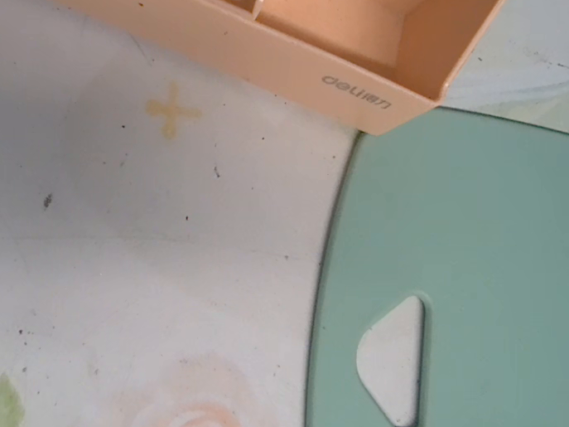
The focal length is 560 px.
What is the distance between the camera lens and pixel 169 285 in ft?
0.751

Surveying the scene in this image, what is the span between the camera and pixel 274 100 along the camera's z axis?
0.255 metres

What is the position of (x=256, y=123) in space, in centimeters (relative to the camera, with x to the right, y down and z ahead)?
(-1.4, -3.8, 25.0)

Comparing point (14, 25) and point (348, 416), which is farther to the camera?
point (348, 416)

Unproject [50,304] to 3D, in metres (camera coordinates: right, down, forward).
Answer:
(-0.092, 0.033, 0.210)

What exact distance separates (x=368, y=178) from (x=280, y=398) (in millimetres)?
101

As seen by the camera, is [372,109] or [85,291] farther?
[372,109]

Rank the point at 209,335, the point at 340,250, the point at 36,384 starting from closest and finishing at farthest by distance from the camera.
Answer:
the point at 36,384, the point at 209,335, the point at 340,250

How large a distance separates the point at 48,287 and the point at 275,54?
123 mm

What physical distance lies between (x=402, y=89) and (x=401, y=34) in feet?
0.209

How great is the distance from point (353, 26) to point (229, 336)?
145 millimetres

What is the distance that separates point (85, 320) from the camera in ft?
0.706

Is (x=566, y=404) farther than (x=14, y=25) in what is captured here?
Yes

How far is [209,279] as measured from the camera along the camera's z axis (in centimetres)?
23.6

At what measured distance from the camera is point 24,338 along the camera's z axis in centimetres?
20.6

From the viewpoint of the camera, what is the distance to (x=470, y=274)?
285mm

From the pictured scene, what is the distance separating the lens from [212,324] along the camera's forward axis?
235 millimetres

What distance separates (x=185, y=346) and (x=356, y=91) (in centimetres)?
12.1

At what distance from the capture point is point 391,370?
0.863 ft

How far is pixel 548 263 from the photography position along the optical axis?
12.01 inches

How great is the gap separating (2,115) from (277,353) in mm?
146

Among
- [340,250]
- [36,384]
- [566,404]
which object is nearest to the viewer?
[36,384]

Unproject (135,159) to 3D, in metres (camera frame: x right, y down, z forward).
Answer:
(-0.064, -0.021, 0.228)
